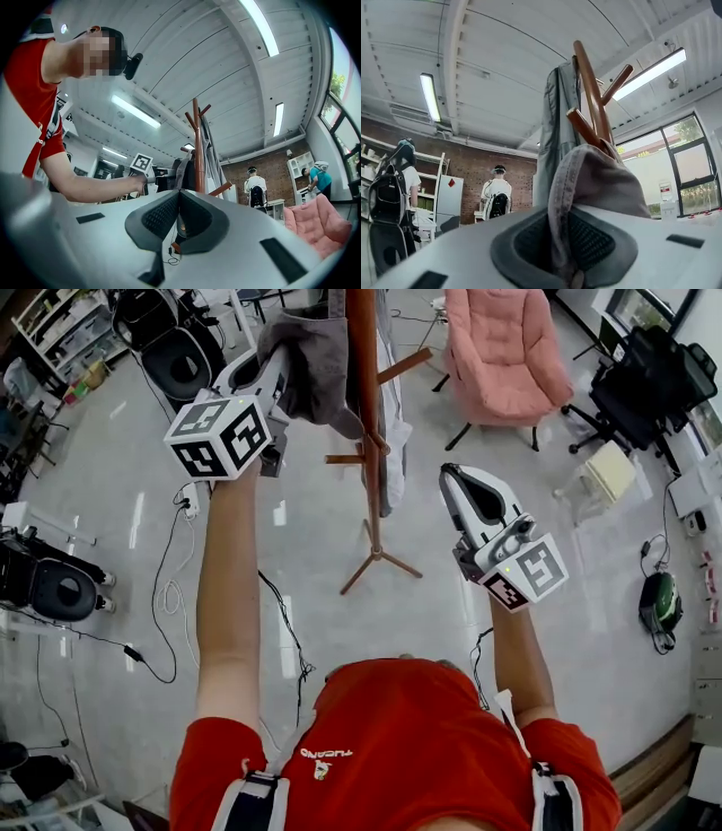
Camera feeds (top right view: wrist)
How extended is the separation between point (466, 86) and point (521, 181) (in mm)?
3023

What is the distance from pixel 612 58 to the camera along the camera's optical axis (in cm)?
123.0

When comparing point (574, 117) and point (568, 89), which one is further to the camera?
point (568, 89)

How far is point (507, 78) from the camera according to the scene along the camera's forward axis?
1763 millimetres

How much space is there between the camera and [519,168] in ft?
12.864

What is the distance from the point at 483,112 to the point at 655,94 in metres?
3.712

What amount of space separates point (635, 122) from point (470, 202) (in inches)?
191.66

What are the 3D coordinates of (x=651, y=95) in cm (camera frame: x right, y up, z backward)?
(217.6, 103.9, -166.2)

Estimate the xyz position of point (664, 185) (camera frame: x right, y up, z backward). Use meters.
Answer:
(2.373, -0.826, -1.490)

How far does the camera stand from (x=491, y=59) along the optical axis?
1456mm

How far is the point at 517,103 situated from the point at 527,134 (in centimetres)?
117.9

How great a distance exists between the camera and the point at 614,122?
2.681 metres

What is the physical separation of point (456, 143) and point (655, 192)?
5403mm

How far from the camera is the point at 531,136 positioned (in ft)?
10.419

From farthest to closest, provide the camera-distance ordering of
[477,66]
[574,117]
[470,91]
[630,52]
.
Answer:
1. [470,91]
2. [477,66]
3. [630,52]
4. [574,117]

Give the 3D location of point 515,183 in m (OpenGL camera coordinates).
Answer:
(-0.840, -1.235, -3.671)

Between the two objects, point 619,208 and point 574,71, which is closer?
point 619,208

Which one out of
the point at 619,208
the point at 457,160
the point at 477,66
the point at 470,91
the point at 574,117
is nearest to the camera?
the point at 619,208

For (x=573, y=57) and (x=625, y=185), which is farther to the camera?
(x=573, y=57)

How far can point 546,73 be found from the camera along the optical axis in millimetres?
1645

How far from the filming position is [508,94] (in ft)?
6.821

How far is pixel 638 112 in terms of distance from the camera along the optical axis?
221.2 centimetres

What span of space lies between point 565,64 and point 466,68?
196.1 cm
